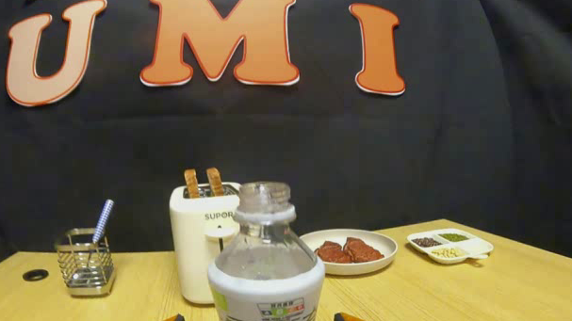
Input: depth of the surface at (368, 171) relative to the surface at (78, 161), how much more
I need it in cm. Digits only.
Output: 18.7
Input: depth of the surface at (464, 248) relative to the surface at (509, 301), how much more
I need it in cm. Digits only.
Output: 19.8
Input: Can you measure the surface at (509, 301) to the surface at (78, 161)? I need it in cm. Digits only.
Output: 82.9
Input: Is the surface at (419, 298) less than 80 centimeters from the camera? (Y/N)
Output: Y
Input: Roughly how far is the surface at (400, 260) from the surface at (368, 171) in the actual scene? I need it in cm. Digits only.
Output: 28.0
